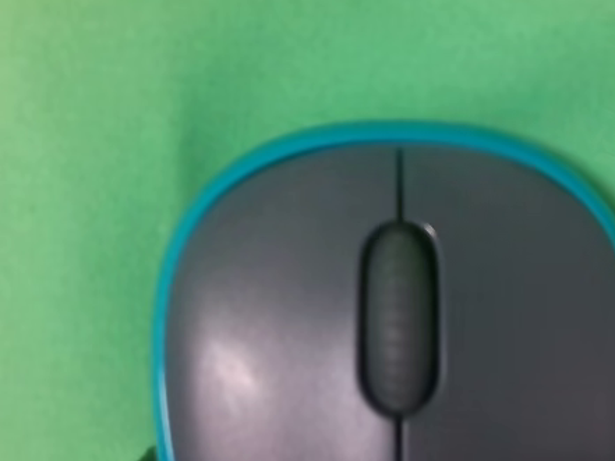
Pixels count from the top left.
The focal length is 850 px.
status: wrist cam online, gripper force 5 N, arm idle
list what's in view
A computer mouse on a plain green surface.
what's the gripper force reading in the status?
The gripper force is 5 N.
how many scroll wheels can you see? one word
One
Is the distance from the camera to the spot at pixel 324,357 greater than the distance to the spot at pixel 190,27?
Nope
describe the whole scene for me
A dark grey computer mouse with a blue-teal rim sits on a plain green surface. It's seen from above, with its lower part and right side running out of frame. The image is a bit blurry and there's a soft shine on the left button.
